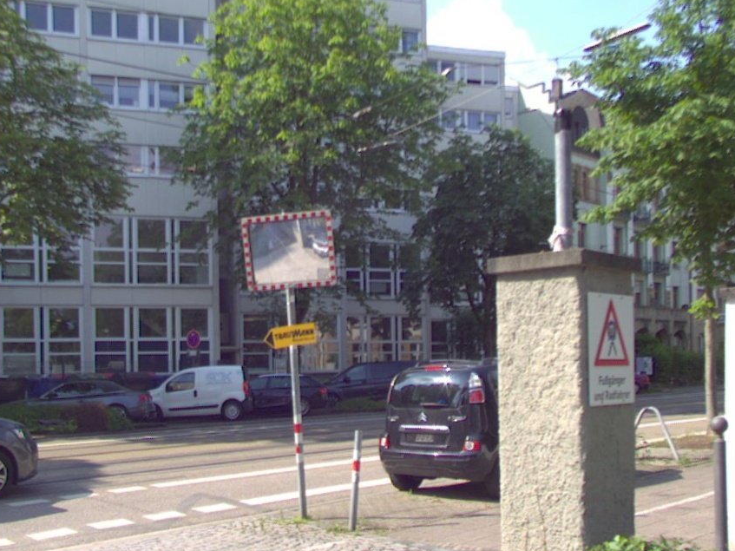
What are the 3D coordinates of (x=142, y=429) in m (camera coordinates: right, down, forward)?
(-5.41, 3.58, 20.16)

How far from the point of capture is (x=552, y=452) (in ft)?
31.0

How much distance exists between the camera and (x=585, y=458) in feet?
33.3

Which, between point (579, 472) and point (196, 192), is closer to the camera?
point (579, 472)

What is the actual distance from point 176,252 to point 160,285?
61.8 inches

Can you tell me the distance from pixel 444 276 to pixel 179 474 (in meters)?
29.7

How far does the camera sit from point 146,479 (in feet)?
36.3

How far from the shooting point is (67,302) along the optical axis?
1414 inches

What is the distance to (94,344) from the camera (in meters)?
34.2

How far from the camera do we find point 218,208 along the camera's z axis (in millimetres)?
32567

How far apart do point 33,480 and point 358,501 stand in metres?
4.46

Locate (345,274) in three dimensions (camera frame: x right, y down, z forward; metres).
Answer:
(-0.22, -0.01, 8.28)

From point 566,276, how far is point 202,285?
57.7 ft

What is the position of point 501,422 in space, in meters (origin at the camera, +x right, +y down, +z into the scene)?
(1.45, 1.58, 9.64)

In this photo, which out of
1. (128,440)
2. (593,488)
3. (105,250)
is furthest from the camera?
(105,250)

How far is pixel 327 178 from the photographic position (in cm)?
3236

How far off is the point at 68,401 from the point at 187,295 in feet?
47.4

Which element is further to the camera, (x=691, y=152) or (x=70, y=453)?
(x=691, y=152)

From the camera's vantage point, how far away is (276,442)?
53.3 ft

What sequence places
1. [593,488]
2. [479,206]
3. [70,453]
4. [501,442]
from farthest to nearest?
[479,206], [70,453], [593,488], [501,442]

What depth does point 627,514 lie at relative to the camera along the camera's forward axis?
8434 millimetres

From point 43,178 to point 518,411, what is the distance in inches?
601

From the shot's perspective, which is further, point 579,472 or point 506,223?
point 506,223
